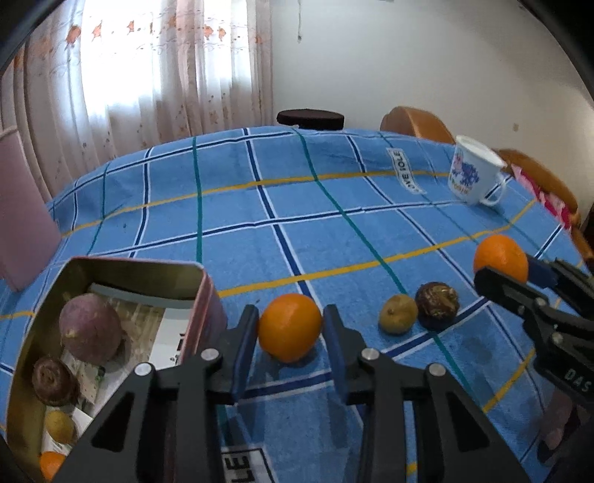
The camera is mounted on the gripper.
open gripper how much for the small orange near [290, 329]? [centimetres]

about 3.3 cm

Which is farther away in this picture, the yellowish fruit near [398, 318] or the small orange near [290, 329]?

the yellowish fruit

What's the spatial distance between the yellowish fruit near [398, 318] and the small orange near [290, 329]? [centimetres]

about 7.5 cm

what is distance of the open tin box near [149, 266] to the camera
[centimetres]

about 12.8 cm

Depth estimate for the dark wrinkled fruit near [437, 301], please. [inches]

about 5.4 in

